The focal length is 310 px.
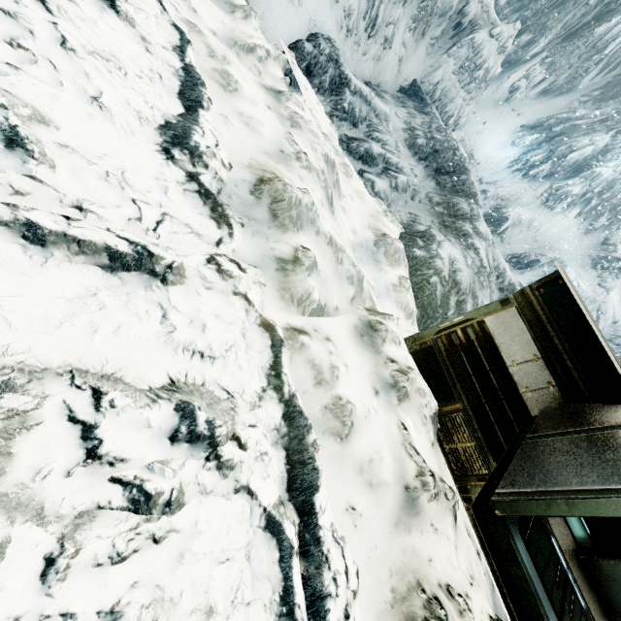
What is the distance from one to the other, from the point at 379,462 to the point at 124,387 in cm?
398

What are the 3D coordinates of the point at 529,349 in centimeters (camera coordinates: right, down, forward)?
(414, 74, 588)

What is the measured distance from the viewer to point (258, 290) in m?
4.80

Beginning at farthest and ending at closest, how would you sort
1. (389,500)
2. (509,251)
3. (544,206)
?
(544,206), (509,251), (389,500)

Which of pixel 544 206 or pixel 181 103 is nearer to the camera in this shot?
pixel 181 103

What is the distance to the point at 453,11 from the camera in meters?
17.6

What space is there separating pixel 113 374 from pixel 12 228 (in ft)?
4.78

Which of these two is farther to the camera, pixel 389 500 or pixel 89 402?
pixel 389 500

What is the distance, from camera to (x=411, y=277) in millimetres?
10508

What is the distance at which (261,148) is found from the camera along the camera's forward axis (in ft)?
21.6

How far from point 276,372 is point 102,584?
2.65 m

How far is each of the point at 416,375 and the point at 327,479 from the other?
3.35m

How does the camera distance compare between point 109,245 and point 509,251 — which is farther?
point 509,251

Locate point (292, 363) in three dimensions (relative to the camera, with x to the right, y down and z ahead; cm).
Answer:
(-27, 79, 466)

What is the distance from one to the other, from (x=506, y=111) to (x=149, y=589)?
37.3 metres

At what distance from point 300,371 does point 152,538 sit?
268cm

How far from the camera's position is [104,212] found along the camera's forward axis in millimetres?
3322

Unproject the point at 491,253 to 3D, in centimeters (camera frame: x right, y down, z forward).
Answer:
(818, -257, 1404)

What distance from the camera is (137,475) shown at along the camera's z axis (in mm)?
2482

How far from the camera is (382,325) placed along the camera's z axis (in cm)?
700

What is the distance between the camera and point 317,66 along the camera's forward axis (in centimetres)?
1213

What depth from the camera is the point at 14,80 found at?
309 centimetres

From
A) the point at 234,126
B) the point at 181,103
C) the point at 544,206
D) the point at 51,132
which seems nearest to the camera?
the point at 51,132
